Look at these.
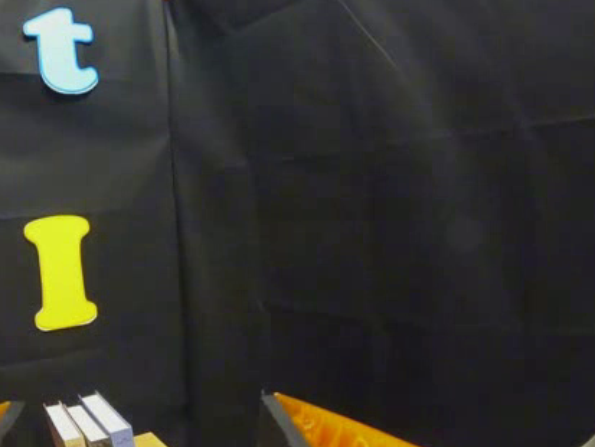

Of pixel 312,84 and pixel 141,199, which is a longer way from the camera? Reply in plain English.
Pixel 141,199, it's more distant.
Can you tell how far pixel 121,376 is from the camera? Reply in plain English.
The camera is 378 mm from pixel 121,376.
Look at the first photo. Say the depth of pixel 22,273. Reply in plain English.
The depth is 317 mm.
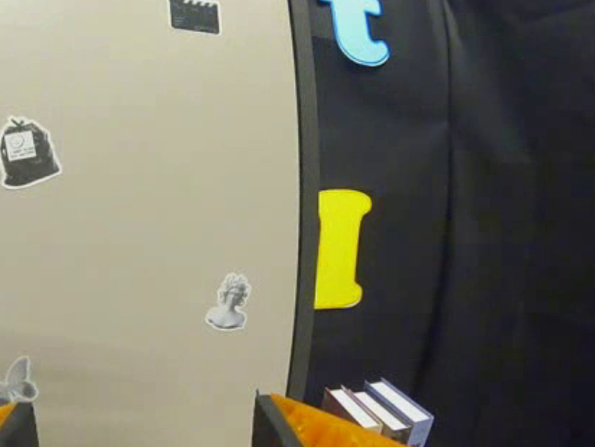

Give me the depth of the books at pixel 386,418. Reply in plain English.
Around 213 mm.
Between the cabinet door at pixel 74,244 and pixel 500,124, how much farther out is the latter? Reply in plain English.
I'd say 274 mm.
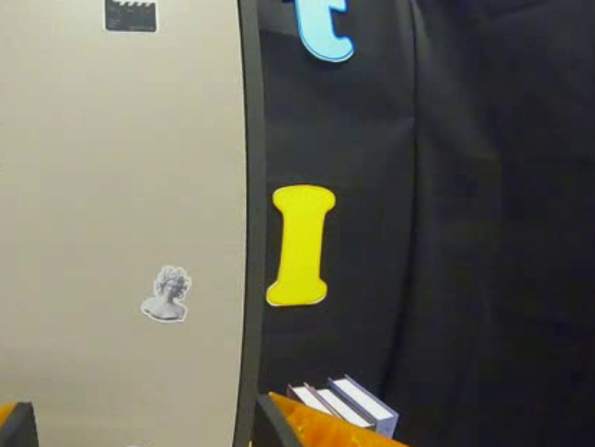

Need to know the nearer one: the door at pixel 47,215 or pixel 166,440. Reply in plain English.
Pretty sure it's the door at pixel 47,215.
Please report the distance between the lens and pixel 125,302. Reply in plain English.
It's 119 mm away.
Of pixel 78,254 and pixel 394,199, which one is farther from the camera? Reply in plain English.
That's pixel 394,199.
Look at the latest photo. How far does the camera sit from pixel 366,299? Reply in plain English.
The depth is 414 mm.
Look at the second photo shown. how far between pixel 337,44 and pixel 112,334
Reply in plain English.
I'd say 345 mm.
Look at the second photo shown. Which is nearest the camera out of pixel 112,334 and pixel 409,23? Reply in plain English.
pixel 112,334
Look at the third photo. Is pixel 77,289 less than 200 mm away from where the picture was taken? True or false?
true
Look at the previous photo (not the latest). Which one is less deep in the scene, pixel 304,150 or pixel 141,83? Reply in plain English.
That would be pixel 141,83.
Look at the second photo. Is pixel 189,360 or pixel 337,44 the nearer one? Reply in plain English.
Pixel 189,360 is nearer the lens.
